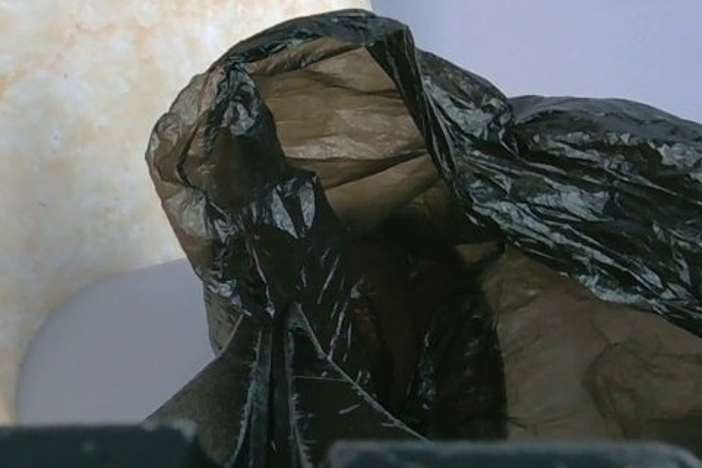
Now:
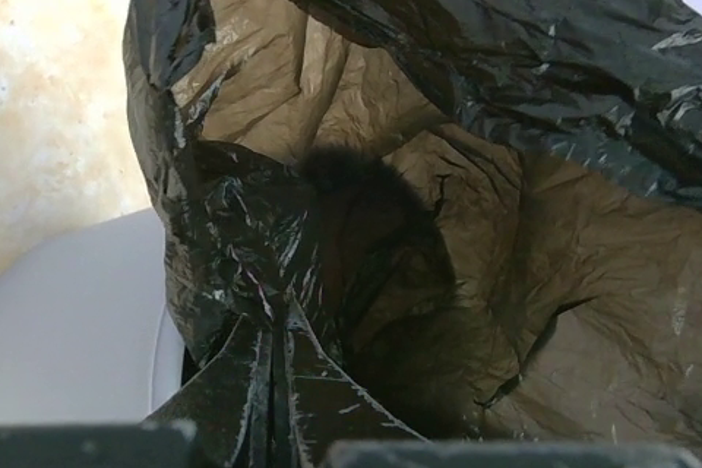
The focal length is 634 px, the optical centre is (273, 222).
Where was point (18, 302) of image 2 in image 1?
[67, 343]
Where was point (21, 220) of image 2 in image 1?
[69, 262]
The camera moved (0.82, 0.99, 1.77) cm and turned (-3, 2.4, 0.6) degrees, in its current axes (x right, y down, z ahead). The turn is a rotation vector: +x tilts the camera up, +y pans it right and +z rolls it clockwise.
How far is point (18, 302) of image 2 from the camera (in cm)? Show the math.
Match in image 1: (67, 343)
Lens distortion: small
Without the rotation = (67, 343) rotated by (3, -2.4, -0.6) degrees = (40, 313)
Parallax in x = 40 - 18 = 22 px
Pixels from centre = 40 - 273 = -233 px
Depth = (focal length × move right - pixels from centre × move ahead) / parallax = (634 × 0.82 - (-233) × 1.77) / 22 = (519.88 - (-412.41)) / 22 = 932.29 / 22 = 42.4 cm
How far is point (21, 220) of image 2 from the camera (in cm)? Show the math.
Match in image 1: (69, 262)
Lens distortion: small
Without the rotation = (69, 262) rotated by (3, -2.4, -0.6) degrees = (40, 231)
Parallax in x = 40 - 21 = 19 px
Pixels from centre = 40 - 273 = -233 px
Depth = (focal length × move right - pixels from centre × move ahead) / parallax = (634 × 0.82 - (-233) × 1.77) / 19 = (519.88 - (-412.41)) / 19 = 932.29 / 19 = 49.1 cm
